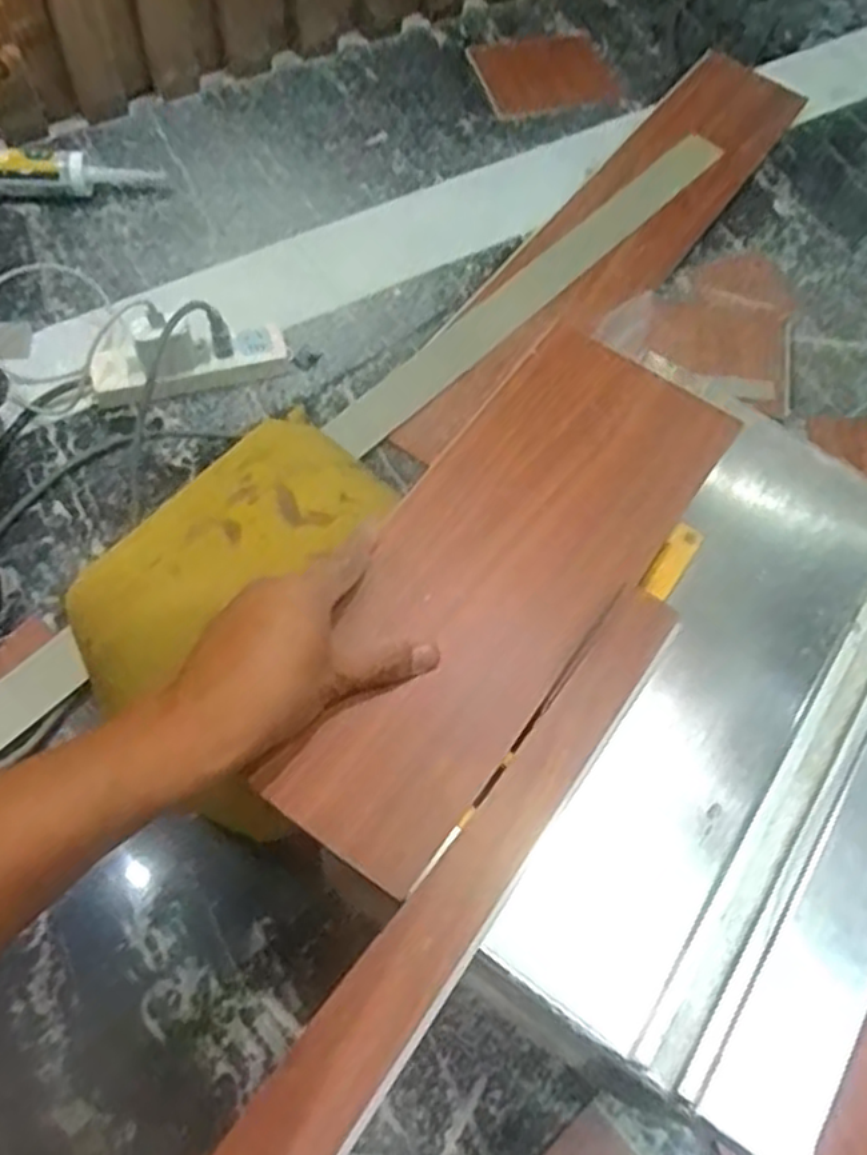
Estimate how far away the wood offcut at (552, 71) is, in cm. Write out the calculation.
Endpoints: (482, 85), (609, 65)
Real size ≈ 17.2 cm
Apparent size = sqrt((609 - 482)^2 + (85 - 65)^2) = 129 px
Focal length ≈ 860 px
Depth = focal length * real size / apparent size = 860 * 17.2 / 129 = 114.7 cm
